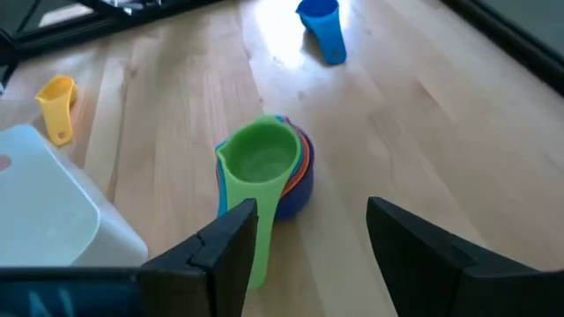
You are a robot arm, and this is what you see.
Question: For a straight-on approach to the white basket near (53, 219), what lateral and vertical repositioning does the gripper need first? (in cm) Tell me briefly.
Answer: Correction is 25.8 centimetres to the left and 11.1 centimetres down.

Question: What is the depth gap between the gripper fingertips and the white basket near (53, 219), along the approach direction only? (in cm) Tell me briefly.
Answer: 16.5 centimetres ahead.

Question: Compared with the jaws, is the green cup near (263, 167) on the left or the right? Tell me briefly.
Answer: Hmm, left.

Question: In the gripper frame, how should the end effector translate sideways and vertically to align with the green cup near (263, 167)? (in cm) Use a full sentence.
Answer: It's 2.8 centimetres to the left and 3.7 centimetres down in the gripper's frame.

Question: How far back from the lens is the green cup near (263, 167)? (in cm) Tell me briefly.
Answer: I'd say 24.5 centimetres.

